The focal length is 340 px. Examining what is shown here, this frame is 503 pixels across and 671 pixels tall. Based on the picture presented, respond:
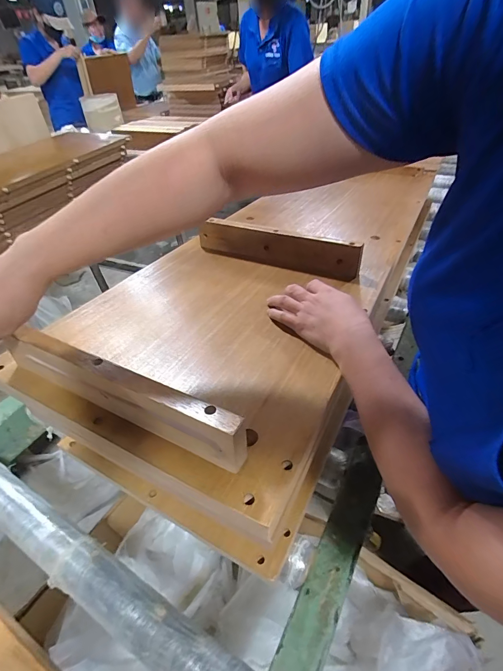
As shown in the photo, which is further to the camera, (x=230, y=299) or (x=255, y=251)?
(x=255, y=251)

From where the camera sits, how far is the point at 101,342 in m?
0.450

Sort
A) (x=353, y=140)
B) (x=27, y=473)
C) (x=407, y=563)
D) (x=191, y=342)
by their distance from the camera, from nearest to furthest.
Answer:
(x=353, y=140), (x=191, y=342), (x=407, y=563), (x=27, y=473)

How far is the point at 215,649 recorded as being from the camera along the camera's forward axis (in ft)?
1.293

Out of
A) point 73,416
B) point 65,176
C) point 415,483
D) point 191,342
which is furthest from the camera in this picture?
point 65,176

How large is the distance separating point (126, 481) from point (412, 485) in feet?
1.324

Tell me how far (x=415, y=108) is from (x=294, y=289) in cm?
27.4

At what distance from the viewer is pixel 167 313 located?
50.6 cm

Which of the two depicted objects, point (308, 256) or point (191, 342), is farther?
point (308, 256)

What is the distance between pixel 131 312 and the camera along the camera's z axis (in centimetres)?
50.7

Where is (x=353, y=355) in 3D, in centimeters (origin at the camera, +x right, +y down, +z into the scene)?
(10.9, 2.2, 36.6)

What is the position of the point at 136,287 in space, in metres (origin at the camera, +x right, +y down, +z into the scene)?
(-0.190, -0.080, 0.565)

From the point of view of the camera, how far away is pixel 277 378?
0.389 meters

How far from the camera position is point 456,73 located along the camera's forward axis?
189mm

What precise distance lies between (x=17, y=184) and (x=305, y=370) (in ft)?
3.733

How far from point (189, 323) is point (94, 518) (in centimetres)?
110.7

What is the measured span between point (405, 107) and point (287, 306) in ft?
0.877

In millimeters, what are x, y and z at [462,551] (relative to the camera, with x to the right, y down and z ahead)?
(141, 144, 228)

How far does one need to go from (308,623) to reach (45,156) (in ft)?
4.929

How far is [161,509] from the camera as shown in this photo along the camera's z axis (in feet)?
1.577

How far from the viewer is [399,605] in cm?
68.3

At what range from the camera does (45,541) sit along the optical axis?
1.573ft

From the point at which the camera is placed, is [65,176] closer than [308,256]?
No
